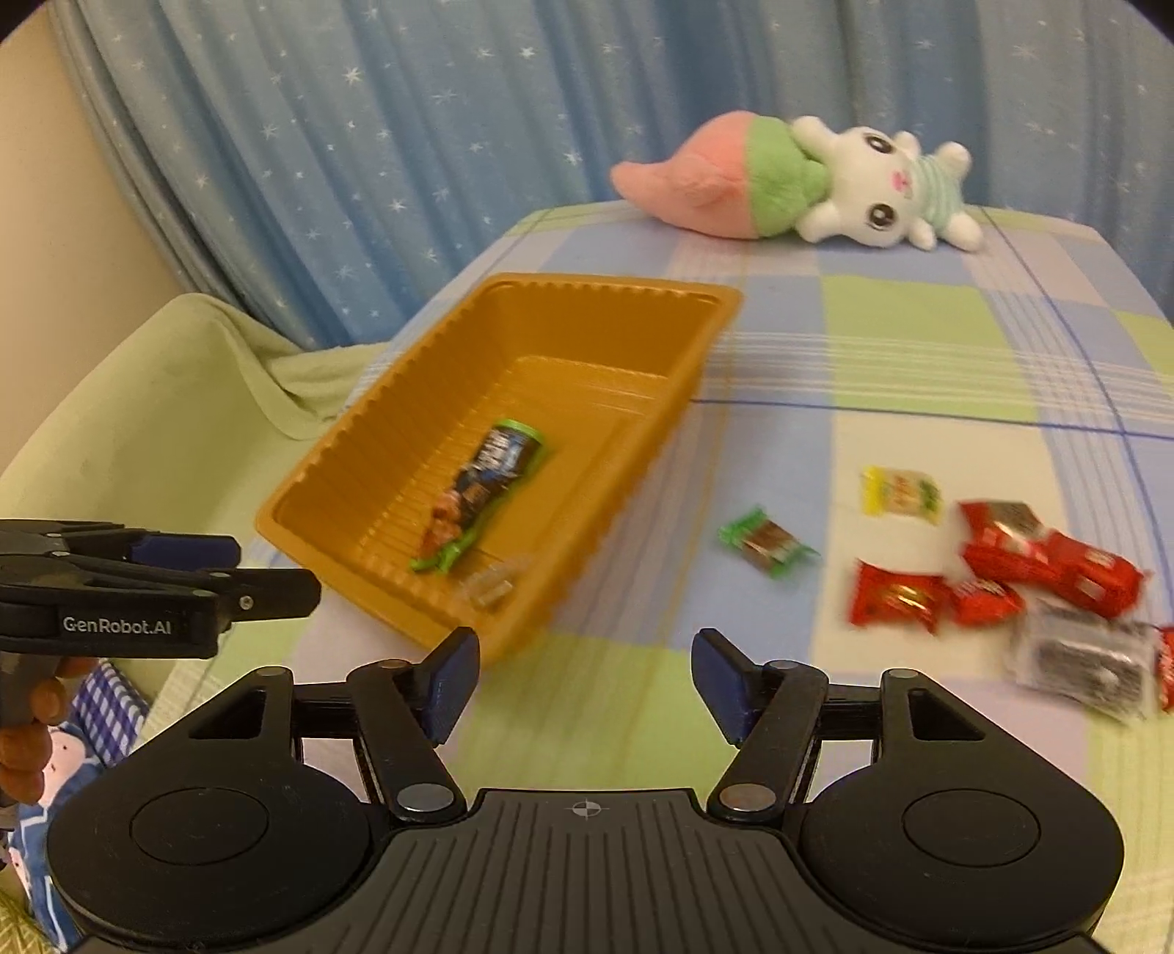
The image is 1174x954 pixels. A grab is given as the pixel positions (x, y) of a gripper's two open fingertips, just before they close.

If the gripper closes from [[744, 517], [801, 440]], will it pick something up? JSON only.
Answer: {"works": false, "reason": "finger_hits_object"}

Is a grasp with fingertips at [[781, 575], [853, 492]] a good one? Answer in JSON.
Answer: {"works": false, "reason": "finger_hits_object"}

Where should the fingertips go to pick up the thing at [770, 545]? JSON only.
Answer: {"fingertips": [[742, 580], [789, 518]]}

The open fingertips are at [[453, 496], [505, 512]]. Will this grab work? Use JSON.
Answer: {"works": true}

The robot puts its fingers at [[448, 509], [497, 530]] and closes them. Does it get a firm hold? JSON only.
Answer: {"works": true}

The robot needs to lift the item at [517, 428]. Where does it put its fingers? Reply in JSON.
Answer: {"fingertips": [[417, 523], [500, 552]]}

